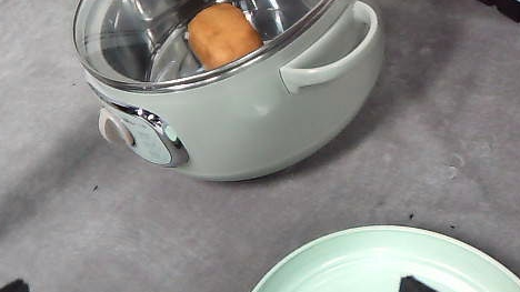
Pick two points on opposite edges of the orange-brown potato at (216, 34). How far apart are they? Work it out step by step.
True span ~ 5.5 cm
Endpoints: (191, 48), (246, 20)
Span in pixels = sqrt((246 - 191)**2 + (48 - 20)**2) = 62 px
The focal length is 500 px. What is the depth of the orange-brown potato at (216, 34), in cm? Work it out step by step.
Distance from the camera = focal length * true span / span in pixels = 500 * 5.5 / 62 = 44.4 cm
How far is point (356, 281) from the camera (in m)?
0.35
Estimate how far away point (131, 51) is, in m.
0.47
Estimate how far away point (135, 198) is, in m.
0.48
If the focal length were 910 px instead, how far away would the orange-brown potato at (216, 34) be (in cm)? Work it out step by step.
Distance from the camera = focal length * true span / span in pixels = 910 * 5.5 / 62 = 80.7 cm
